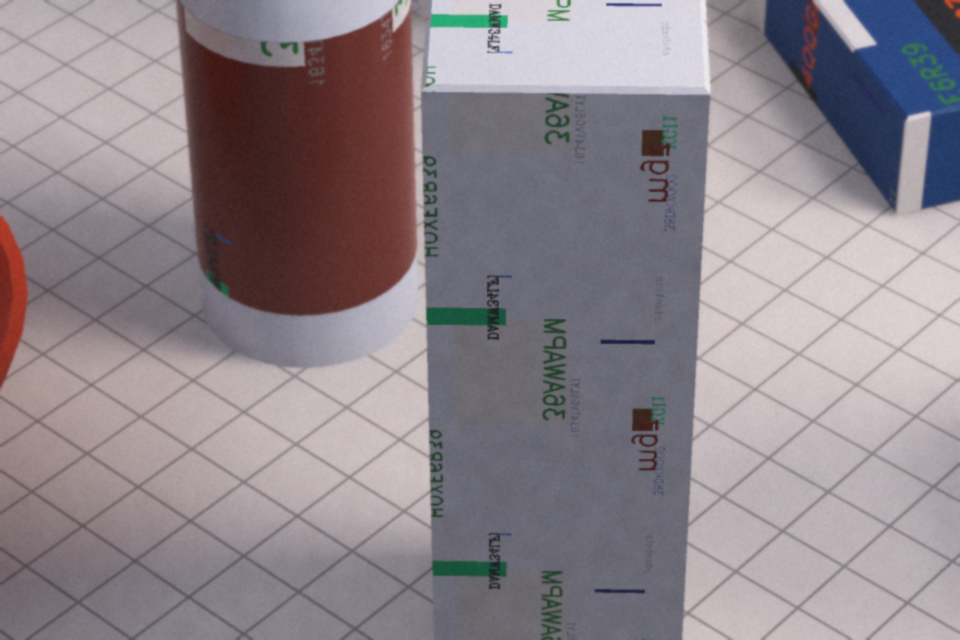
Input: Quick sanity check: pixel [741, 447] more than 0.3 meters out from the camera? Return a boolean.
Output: True
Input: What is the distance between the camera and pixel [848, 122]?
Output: About 0.718 meters
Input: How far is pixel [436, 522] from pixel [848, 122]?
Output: About 0.255 meters
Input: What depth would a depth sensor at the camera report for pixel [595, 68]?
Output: About 0.442 meters
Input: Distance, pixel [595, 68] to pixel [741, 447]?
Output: About 0.214 meters
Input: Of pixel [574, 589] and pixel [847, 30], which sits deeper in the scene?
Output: Pixel [847, 30]
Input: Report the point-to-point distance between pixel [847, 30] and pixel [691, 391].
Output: About 0.255 meters
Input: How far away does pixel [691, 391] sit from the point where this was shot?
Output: About 0.475 meters
